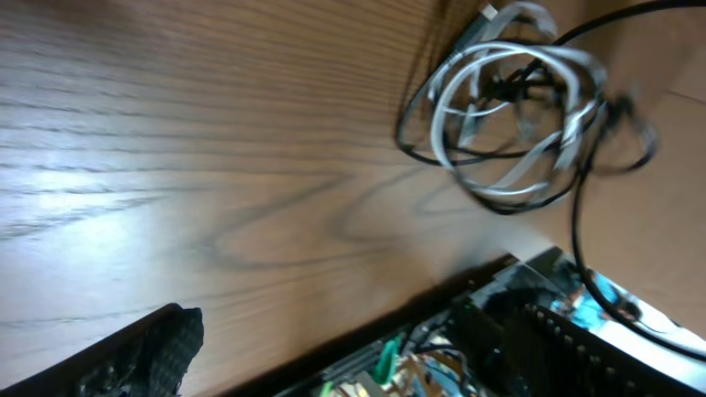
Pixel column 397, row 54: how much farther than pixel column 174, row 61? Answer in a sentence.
The depth of pixel column 397, row 54 exceeds that of pixel column 174, row 61 by 7 cm.

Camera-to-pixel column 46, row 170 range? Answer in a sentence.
Pixel column 46, row 170 sits 13 cm from the camera.

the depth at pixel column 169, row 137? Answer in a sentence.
The depth of pixel column 169, row 137 is 15 cm.

